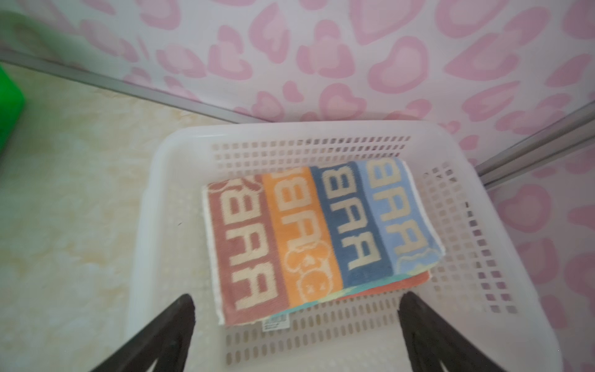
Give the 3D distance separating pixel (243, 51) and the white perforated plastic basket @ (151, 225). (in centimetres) approximately 23.6 centimetres
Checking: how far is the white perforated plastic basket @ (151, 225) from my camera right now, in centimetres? approximately 17.2 centimetres
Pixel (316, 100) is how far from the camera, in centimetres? approximately 32.9 centimetres
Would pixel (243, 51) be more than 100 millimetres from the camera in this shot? yes
